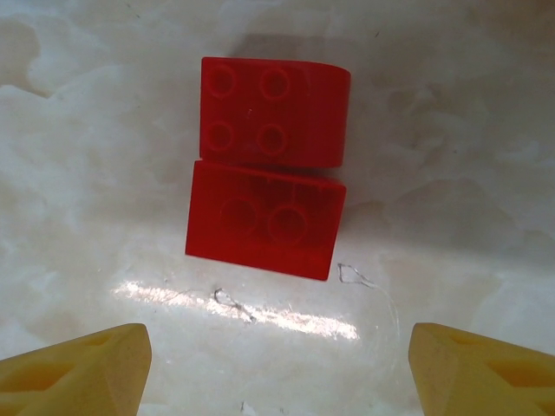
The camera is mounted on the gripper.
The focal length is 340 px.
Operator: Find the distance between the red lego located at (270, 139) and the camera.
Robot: 107 millimeters
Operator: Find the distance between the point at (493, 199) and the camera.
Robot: 122 millimeters
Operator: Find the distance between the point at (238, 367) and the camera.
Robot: 147 millimeters
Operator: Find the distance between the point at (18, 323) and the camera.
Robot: 154 millimeters
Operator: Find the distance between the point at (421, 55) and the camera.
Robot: 115 millimeters
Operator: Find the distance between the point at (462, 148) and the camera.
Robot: 120 millimeters
